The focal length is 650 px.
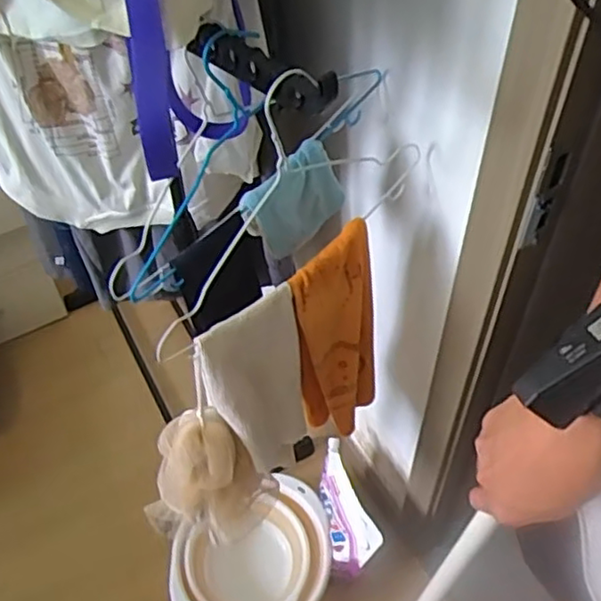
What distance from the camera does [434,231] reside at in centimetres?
82.2

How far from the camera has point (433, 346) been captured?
0.950 metres

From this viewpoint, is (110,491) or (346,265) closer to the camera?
(346,265)

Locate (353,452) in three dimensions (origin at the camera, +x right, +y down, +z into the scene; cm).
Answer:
(11.1, 32.2, 138.5)

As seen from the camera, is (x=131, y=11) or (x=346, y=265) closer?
(x=131, y=11)

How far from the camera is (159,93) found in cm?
62.7

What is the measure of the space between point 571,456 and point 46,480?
51.04 inches

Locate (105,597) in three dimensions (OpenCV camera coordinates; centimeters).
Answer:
(-38.6, 58.7, 128.0)

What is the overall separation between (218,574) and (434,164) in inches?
33.41

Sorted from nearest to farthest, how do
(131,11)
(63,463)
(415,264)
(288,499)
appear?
(131,11), (415,264), (288,499), (63,463)

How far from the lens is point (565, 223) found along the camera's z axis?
0.700m

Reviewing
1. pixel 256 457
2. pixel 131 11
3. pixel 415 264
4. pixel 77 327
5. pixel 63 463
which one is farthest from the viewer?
pixel 77 327

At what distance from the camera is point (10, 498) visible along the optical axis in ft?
4.547

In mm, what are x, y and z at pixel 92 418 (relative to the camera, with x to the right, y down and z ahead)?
(-497, 280, 1530)

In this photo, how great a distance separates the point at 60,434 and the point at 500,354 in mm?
1082

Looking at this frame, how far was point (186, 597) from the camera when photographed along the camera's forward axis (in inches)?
45.46

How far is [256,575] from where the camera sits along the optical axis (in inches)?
47.93

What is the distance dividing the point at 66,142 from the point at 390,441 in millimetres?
764

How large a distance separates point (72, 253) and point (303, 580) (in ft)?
2.458

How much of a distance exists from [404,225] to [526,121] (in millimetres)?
296

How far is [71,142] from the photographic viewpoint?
84.7 centimetres

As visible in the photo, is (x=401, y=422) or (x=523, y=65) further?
(x=401, y=422)

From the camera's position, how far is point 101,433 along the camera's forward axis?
150.9 cm
